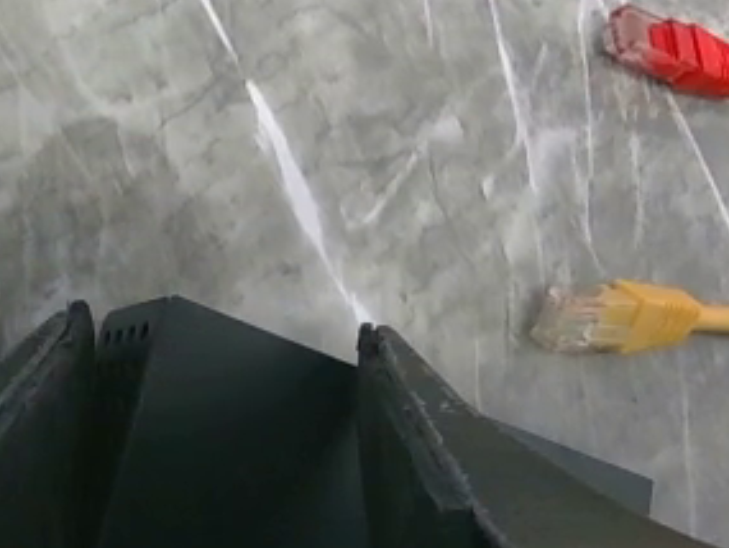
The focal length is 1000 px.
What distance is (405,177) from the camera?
0.646ft

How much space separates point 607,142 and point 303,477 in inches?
4.76

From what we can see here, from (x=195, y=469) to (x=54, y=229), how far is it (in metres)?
0.046

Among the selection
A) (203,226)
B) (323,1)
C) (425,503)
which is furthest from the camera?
(323,1)

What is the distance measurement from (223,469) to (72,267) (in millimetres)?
42

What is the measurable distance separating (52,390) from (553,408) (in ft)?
0.404

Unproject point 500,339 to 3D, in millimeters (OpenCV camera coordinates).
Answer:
(27, 13, 205)

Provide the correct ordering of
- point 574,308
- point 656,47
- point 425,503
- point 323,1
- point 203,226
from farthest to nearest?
point 656,47 > point 574,308 > point 323,1 > point 203,226 > point 425,503

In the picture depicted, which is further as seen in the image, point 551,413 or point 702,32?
point 702,32

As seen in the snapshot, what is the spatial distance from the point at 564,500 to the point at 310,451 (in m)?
0.067

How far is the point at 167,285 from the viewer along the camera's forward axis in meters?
0.165

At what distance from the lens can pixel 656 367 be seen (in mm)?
229

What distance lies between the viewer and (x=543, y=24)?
225mm

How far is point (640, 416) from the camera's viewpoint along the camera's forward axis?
0.224 meters

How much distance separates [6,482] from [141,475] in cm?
4.2

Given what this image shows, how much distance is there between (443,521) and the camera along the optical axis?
81 mm

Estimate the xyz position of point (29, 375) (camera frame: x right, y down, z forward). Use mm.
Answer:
(-39, 12, 115)

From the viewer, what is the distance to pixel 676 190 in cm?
24.2

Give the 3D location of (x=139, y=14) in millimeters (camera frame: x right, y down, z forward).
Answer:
(-39, -45, 169)

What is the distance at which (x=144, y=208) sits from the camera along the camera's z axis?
16.4 cm

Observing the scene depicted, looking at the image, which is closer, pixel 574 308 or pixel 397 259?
pixel 397 259

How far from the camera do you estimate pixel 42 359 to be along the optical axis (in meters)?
0.121
